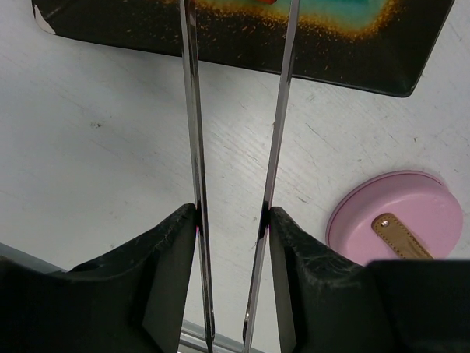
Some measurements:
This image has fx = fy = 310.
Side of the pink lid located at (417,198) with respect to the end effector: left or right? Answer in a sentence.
It's right for the pink lid located at (417,198).
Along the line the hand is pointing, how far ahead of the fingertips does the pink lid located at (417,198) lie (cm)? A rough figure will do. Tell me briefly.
About 5 cm, forward only.
